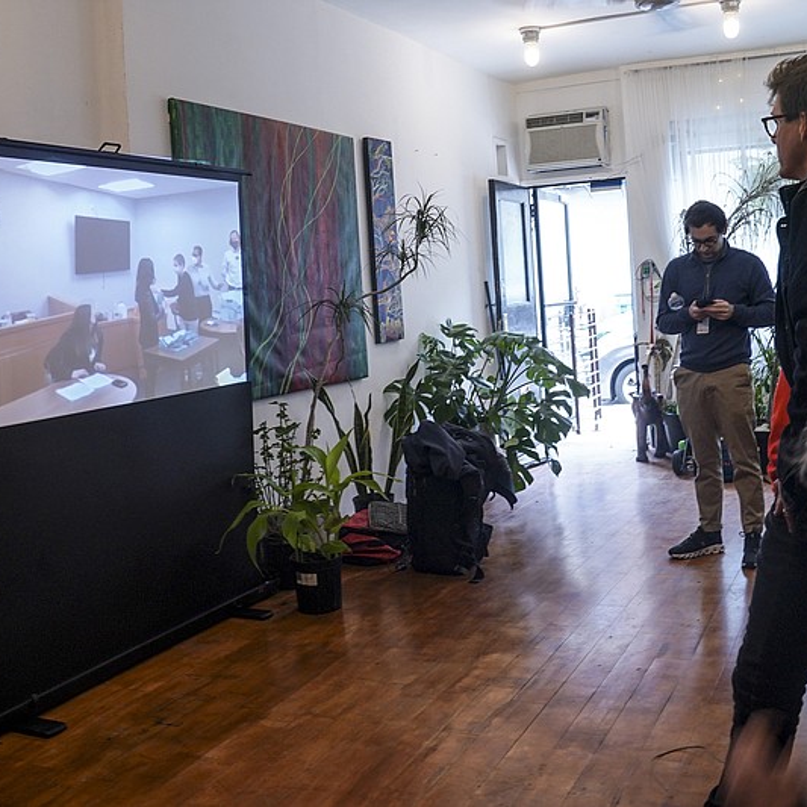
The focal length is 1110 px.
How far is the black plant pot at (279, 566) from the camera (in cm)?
481.2
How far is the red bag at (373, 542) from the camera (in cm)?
526.2
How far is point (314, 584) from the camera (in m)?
4.414
